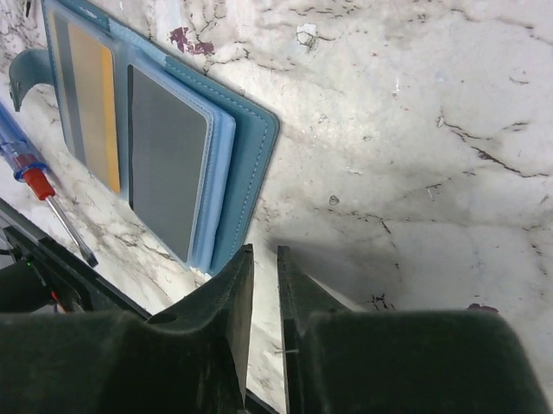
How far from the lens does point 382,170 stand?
11.0 cm

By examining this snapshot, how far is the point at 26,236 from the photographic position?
0.42 meters

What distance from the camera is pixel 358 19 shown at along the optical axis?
9.6 centimetres

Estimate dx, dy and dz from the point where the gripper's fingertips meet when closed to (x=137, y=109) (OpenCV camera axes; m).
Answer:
(-0.059, -0.065, 0.005)

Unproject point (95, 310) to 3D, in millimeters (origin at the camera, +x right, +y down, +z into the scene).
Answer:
(-202, 111, 370)

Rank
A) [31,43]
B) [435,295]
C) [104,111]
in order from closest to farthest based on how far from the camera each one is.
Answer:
[435,295]
[104,111]
[31,43]

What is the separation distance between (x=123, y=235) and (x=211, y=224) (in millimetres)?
122

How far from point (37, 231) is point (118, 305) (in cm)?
18.7

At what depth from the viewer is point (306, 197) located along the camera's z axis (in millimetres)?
133

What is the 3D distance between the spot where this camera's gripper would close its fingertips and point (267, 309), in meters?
0.04

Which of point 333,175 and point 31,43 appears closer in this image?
point 333,175

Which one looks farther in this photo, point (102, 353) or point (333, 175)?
point (333, 175)

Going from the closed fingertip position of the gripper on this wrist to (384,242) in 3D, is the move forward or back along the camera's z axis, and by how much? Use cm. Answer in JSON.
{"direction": "back", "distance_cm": 2.9}

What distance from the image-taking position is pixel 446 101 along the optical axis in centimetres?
9.1

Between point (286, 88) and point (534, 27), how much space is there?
7.0cm

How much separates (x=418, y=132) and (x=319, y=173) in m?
0.04

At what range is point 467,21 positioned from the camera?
8.1 centimetres

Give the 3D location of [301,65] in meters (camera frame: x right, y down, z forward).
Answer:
(0.008, -0.048, 0.112)

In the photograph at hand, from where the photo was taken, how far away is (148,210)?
184 mm

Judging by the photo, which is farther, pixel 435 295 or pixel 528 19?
pixel 435 295

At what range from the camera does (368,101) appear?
103mm

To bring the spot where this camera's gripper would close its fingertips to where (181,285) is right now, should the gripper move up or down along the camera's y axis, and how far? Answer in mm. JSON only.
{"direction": "down", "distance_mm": 32}

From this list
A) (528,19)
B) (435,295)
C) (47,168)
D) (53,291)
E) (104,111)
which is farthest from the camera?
(53,291)

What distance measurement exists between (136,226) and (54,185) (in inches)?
4.84

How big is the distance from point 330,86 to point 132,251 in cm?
20.0

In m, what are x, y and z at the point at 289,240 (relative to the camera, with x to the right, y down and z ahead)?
(0.004, 0.013, 0.148)

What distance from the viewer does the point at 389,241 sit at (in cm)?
11.8
